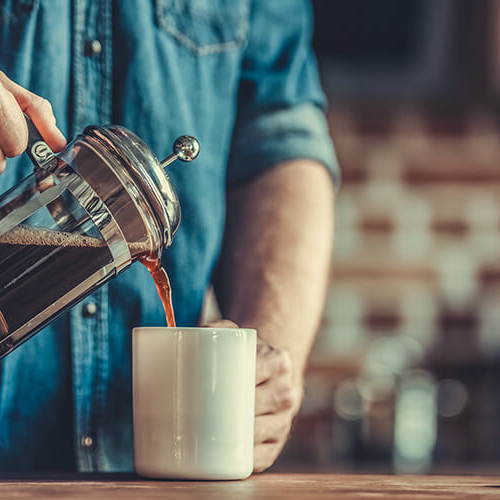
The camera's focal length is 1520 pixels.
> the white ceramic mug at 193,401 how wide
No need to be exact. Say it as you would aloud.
eight centimetres
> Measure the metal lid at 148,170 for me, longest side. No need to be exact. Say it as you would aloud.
eight centimetres
